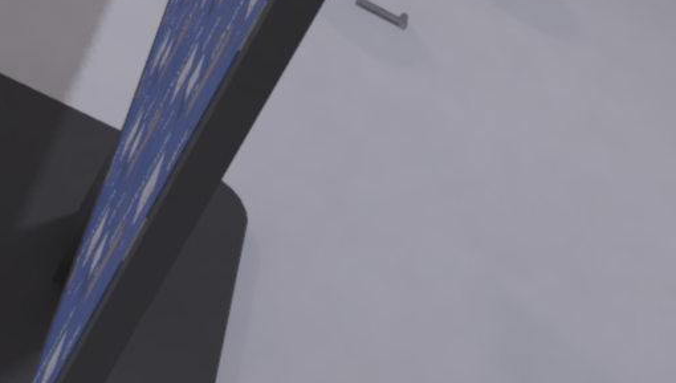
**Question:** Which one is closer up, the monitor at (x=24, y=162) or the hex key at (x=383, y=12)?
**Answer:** the monitor

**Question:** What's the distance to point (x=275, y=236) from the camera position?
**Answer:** 80.2 cm

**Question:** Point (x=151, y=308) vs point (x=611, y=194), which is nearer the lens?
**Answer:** point (x=151, y=308)

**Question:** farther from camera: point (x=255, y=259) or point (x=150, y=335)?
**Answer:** point (x=255, y=259)

